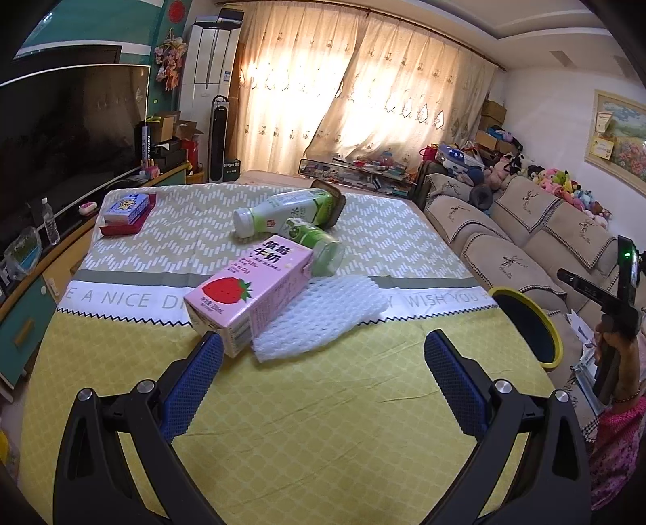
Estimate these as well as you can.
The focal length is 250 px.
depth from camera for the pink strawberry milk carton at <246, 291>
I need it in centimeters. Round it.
18 cm

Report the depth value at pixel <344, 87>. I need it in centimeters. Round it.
220 cm

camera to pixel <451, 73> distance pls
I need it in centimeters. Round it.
192 cm

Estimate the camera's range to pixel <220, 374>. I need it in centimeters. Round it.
17 cm

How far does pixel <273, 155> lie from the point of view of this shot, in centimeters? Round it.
265 cm

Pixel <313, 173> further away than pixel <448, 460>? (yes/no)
yes

